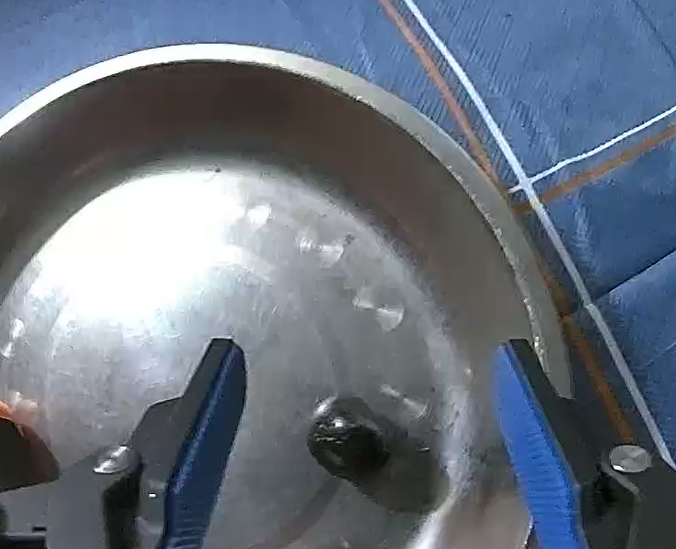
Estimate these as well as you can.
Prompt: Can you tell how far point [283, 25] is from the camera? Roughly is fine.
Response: About 21 cm

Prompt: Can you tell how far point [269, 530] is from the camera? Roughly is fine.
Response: About 17 cm

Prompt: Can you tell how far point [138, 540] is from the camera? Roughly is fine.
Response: About 7 cm

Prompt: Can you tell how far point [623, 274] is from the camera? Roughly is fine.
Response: About 18 cm

